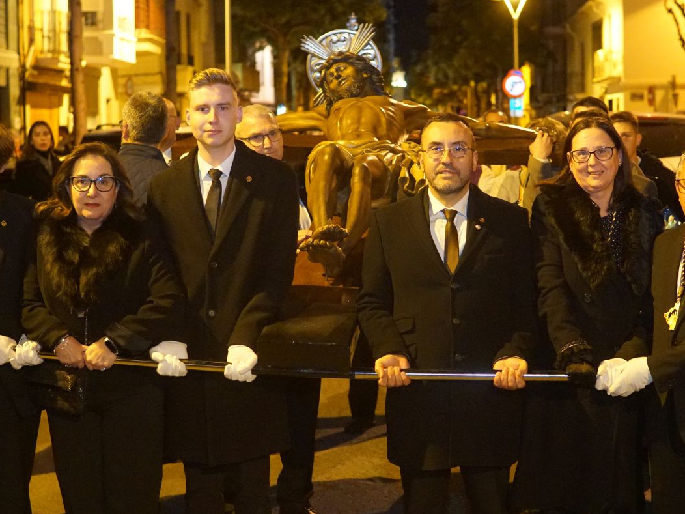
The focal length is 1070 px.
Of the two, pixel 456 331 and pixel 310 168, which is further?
pixel 310 168

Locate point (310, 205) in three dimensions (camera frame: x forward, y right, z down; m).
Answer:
(6.18, -0.18, -0.30)

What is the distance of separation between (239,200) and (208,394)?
771 millimetres

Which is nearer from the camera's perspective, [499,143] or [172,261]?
[172,261]

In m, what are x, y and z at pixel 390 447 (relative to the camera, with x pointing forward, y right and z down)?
(4.25, 0.19, 0.75)

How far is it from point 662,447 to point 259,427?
5.14 feet

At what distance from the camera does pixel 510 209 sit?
4.24 m

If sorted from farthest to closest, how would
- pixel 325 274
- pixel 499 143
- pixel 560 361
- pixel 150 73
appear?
pixel 150 73
pixel 499 143
pixel 325 274
pixel 560 361

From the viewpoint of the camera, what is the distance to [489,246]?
163 inches

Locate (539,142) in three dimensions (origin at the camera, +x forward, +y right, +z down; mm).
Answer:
(6017, 1104, -642)

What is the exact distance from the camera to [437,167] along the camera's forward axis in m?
4.16

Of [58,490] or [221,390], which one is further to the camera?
[58,490]

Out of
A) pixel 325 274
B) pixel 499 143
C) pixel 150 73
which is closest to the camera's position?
pixel 325 274

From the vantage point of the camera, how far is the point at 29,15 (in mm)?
26254

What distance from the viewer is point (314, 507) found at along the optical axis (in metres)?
5.79

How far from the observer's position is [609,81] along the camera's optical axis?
1647 inches

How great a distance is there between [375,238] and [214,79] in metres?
0.89

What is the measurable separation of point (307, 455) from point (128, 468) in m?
1.35

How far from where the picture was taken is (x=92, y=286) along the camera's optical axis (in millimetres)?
4137

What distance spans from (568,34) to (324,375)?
51238 millimetres

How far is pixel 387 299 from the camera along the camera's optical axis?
4.27 m

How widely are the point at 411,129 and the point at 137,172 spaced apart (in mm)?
2725

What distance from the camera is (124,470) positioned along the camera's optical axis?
4174 millimetres
